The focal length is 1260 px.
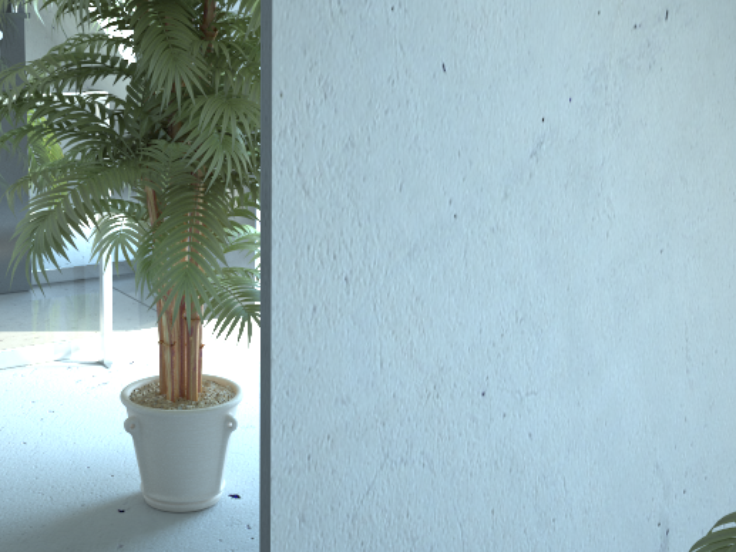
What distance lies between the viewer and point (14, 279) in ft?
5.09

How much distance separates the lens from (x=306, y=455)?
72.3 inches

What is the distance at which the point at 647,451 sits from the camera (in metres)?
2.24

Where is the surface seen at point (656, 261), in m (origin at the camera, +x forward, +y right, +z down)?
(2.17, 0.49, -0.03)

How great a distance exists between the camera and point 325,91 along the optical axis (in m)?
1.73

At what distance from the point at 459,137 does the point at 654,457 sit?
74 centimetres

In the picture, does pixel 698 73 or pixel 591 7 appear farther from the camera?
pixel 698 73

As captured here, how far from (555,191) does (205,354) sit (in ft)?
2.09

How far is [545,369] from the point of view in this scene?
2071 millimetres

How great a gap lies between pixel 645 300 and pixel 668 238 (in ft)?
0.37

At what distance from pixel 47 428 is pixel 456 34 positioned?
80cm

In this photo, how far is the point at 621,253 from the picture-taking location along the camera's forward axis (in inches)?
83.3

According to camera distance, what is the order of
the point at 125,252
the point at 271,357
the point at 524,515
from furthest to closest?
the point at 524,515 > the point at 271,357 > the point at 125,252

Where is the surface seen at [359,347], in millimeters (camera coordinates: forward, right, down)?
(1851, -13, 104)

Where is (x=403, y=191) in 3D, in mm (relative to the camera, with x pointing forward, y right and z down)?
(1840, 52, -124)

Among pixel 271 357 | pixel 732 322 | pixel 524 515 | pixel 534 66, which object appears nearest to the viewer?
pixel 271 357

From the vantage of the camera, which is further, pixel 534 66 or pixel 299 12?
pixel 534 66

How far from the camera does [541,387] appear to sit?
2.07m

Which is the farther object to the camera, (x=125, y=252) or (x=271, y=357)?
(x=271, y=357)

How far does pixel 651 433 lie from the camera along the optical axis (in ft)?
7.36

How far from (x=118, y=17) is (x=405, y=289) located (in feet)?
1.95

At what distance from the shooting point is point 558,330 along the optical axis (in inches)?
81.5

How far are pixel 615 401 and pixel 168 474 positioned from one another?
0.82 m
